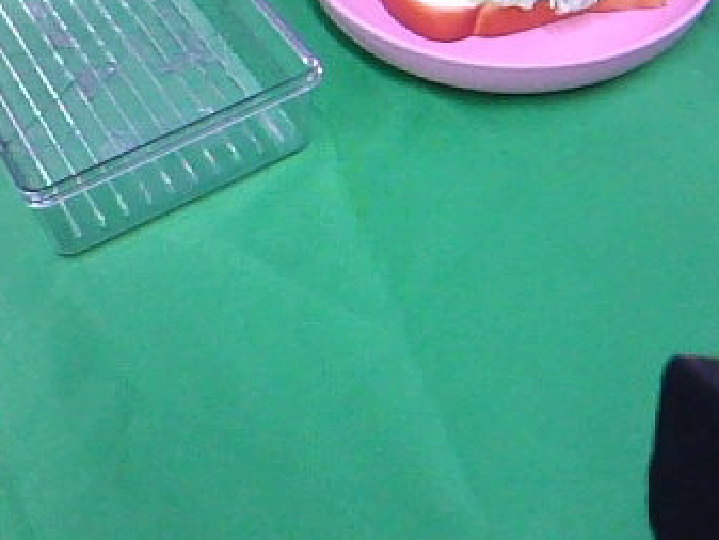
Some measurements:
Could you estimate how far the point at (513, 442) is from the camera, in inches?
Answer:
15.4
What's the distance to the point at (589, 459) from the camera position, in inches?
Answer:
15.3
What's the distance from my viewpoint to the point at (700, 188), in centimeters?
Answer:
45.9
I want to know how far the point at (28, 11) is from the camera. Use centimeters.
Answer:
52.4
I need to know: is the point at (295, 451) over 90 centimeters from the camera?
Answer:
No
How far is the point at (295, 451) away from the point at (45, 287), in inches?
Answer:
5.0
